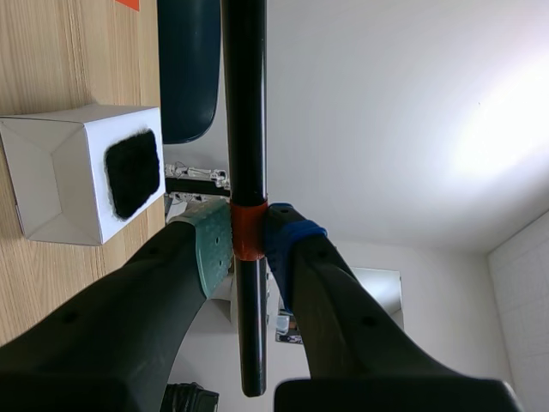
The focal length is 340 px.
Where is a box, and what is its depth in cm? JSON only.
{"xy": [56, 150], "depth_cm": 28.0}
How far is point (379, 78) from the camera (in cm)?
138.1
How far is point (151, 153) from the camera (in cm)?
38.2
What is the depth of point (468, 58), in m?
1.28
